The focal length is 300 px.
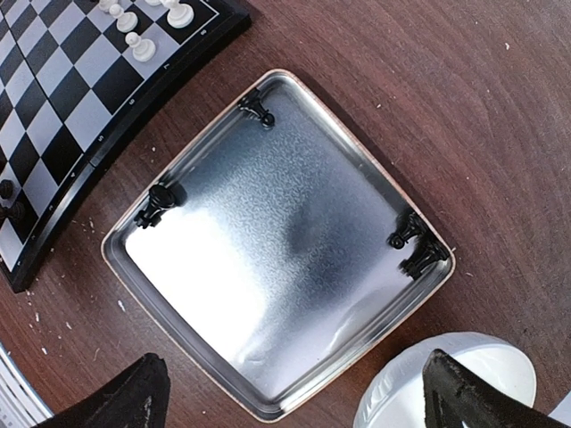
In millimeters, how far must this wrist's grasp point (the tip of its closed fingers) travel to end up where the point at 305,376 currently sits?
109

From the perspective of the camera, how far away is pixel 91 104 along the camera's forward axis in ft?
0.546

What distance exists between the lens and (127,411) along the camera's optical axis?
0.065 meters

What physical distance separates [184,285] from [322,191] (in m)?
0.107

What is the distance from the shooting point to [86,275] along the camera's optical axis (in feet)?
0.613

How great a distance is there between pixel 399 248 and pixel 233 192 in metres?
0.108

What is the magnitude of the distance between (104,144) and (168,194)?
0.185 ft

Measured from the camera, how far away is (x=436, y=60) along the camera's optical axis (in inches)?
7.03

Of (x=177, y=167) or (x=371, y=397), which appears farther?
(x=177, y=167)

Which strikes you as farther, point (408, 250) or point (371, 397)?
point (408, 250)

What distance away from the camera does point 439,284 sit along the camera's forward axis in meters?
0.168

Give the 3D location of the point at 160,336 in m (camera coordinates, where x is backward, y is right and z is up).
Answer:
(-0.188, -0.091, -0.088)

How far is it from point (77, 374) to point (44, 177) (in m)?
0.166

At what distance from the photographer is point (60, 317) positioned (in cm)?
18.9

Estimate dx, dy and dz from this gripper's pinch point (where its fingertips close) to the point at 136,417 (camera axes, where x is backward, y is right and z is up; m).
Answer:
(0.021, -0.050, -0.010)

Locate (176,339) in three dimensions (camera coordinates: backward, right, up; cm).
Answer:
(-17.6, -7.4, -8.3)

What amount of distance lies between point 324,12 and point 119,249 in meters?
0.214

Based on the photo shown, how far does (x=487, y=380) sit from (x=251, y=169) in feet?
0.652

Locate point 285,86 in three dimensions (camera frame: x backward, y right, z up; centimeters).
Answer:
(-17.7, -0.3, 7.8)

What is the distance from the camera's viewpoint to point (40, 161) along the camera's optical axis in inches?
6.61

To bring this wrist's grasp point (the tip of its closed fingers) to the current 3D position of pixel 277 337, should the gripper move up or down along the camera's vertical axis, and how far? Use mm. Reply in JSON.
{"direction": "down", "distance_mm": 27}

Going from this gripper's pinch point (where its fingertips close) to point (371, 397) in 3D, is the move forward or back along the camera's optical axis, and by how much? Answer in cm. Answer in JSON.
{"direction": "forward", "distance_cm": 4.8}

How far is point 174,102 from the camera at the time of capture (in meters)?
0.182

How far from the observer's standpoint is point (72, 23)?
6.45 inches

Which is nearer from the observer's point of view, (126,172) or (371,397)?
(371,397)
